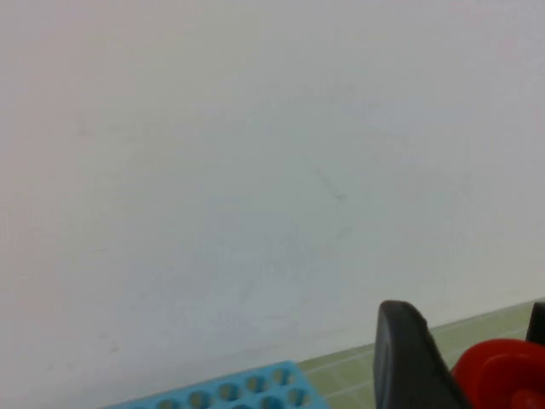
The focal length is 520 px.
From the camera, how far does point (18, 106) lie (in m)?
0.393

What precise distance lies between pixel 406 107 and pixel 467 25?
0.101 meters

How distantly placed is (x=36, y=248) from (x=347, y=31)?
0.339 meters

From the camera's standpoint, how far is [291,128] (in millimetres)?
504

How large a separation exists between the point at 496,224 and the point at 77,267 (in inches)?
21.37

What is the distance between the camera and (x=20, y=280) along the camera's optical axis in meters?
0.460

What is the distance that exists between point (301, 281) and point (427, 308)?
23.2 centimetres

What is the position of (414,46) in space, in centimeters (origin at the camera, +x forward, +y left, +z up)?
(52.4, -14.1, 16.5)

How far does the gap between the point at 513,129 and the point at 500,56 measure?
4.13 inches

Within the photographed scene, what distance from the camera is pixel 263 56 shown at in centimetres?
45.8

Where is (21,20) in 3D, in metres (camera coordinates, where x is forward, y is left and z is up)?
(0.368, 0.178, 0.134)

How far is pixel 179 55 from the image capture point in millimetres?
426

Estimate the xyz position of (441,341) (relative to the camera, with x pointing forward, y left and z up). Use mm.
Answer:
(731, -234, -184)

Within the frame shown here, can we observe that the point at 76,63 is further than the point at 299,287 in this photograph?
No

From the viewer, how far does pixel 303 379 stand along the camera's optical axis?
1.939 ft

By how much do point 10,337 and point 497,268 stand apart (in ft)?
2.095

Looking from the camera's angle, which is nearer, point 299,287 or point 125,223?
point 125,223

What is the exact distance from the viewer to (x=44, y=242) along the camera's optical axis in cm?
45.2

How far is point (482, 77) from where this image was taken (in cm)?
58.5

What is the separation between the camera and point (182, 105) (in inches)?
17.56

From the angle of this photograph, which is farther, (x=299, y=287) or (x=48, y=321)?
(x=299, y=287)

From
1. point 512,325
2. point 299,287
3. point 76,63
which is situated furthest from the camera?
point 512,325

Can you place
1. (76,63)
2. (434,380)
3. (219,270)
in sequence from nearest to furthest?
1. (434,380)
2. (76,63)
3. (219,270)
